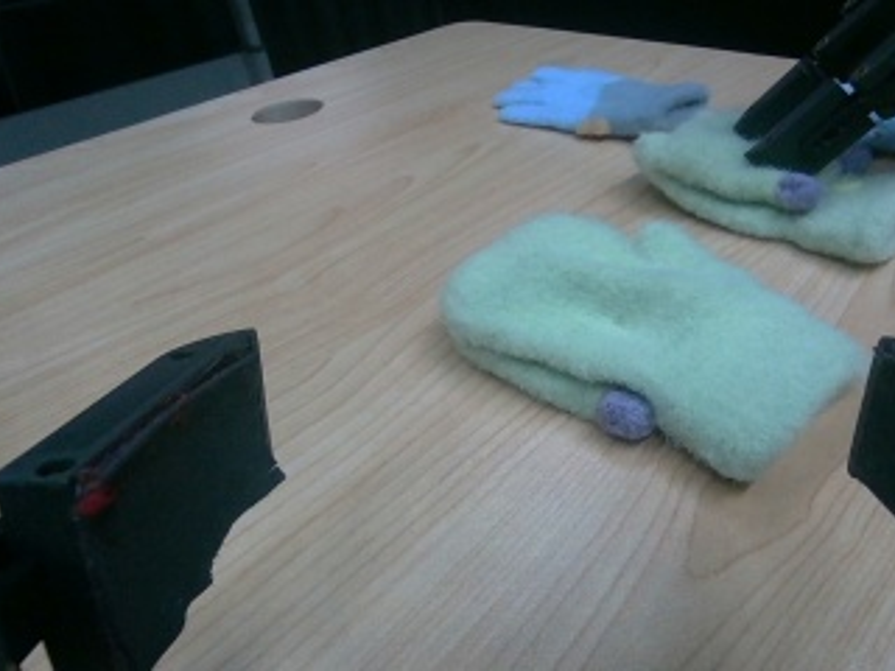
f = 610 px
- The light blue glove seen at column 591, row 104 is where the cloth seen at column 588, row 311 needs to go. Does it have to move closer to the camera or farther from the camera?
- Farther
- Seen from the camera, does the purple pom-pom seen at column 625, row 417 appear farther or closer than the light blue glove?
- Closer
- Which vertical direction in the frame gets the purple pom-pom over to the light blue glove?
- Up
- With respect to the picture, does the light blue glove head down or up to reach the cloth seen at column 588, row 311?
- Down
- Based on the image, is the purple pom-pom less than 30 mm across?
- Yes
